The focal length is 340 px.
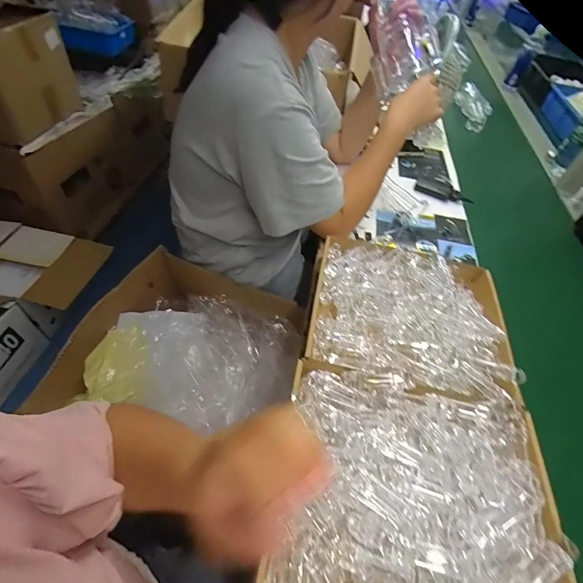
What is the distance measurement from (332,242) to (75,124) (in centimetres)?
135.8

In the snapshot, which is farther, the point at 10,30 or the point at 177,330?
the point at 10,30

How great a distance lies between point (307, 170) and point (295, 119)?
0.263ft

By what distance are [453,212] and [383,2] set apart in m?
0.457

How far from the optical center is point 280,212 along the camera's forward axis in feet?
1.987

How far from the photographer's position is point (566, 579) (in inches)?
13.81

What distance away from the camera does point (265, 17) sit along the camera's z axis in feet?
1.862

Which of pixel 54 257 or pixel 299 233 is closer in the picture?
pixel 299 233

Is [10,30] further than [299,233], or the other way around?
[10,30]

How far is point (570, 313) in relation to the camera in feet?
2.153

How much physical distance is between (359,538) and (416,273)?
408 millimetres

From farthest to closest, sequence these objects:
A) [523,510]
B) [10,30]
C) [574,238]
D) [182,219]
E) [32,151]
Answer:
[32,151]
[10,30]
[574,238]
[182,219]
[523,510]

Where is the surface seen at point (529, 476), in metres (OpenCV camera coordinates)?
(0.267, 0.207, 0.387)

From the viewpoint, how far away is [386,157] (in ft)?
2.035

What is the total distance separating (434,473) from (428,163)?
85.3 centimetres

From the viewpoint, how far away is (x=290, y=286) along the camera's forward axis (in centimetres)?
81.0

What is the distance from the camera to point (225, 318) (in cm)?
80.3

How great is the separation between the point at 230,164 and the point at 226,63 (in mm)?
152

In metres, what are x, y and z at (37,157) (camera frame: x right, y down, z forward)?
(-0.935, -0.493, 1.203)

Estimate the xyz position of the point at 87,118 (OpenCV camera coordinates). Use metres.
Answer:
(-0.888, -0.750, 1.423)

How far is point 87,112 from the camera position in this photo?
1.427 m

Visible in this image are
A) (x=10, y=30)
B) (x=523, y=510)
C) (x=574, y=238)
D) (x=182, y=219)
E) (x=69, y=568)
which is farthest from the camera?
(x=10, y=30)

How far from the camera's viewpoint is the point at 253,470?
0.615 feet
